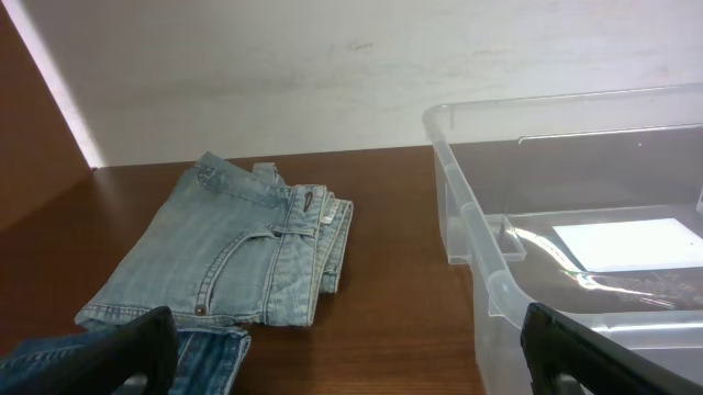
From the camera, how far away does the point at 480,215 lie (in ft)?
0.584

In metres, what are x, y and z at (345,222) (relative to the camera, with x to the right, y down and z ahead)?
(-0.008, 0.027, 0.409)

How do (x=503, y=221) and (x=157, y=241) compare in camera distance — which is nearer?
(x=157, y=241)

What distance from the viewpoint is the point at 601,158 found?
35.6 centimetres

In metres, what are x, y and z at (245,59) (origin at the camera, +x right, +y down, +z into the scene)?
(-0.168, -0.217, 0.556)

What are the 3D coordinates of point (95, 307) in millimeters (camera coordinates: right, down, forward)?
(-213, 91, 292)

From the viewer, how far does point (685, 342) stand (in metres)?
0.151

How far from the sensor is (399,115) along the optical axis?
1.942ft

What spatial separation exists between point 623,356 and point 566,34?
587mm

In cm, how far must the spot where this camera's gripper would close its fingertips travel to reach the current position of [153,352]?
4.8

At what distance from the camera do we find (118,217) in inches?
19.66

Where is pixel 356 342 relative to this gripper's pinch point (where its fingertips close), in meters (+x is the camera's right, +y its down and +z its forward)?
(0.004, 0.082, 0.190)

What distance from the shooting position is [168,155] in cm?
65.0

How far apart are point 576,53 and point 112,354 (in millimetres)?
646

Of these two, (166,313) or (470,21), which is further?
(470,21)

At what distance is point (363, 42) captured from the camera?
53.5 cm

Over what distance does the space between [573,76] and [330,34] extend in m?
0.380

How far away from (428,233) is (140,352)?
34.8 cm

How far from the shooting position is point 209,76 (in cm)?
57.2

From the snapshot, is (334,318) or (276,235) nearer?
(334,318)

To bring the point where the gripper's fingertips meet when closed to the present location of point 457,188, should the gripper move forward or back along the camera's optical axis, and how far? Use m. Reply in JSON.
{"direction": "forward", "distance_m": 0.110}

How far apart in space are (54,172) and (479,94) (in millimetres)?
705

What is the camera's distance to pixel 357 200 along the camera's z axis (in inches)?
18.82

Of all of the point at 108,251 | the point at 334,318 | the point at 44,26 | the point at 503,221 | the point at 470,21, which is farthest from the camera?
the point at 44,26

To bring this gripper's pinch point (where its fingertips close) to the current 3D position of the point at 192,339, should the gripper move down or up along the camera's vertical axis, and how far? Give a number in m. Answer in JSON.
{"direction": "down", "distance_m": 0.061}

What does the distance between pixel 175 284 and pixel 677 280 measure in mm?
432

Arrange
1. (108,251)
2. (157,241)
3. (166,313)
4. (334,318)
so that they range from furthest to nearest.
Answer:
1. (108,251)
2. (157,241)
3. (334,318)
4. (166,313)
